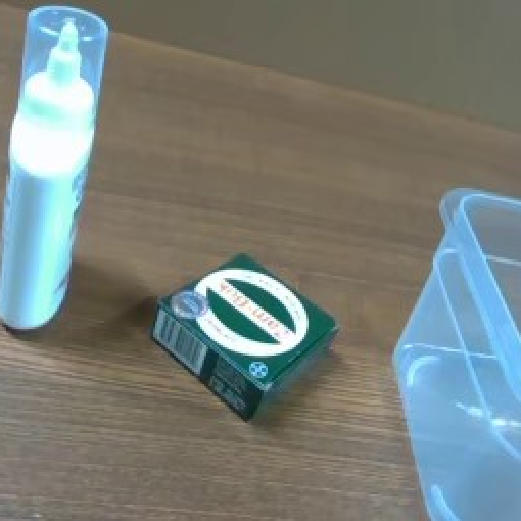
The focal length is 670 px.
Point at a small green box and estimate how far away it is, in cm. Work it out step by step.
Position in the image: (242, 332)
Edges: (191, 284), (297, 377)
Size in the image = √((297 − 191)² + (377 − 284)²) = 141 px
Actual size ≈ 6.5 cm
Distance from the camera = focal length × actual size / size in the image = 670 × 6.5 / 141 = 30.9 cm
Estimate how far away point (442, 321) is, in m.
0.299
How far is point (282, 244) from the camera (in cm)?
40.4
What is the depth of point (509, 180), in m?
0.561
